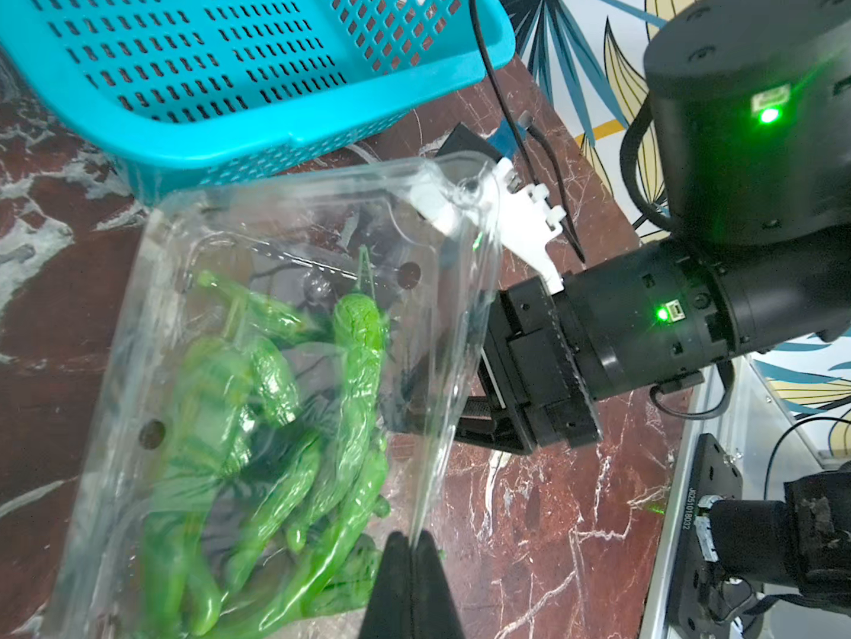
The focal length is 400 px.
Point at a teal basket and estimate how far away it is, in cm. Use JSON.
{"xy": [272, 134], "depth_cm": 14.3}
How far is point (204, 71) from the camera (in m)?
0.250
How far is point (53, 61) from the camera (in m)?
0.111
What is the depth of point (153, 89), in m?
0.230
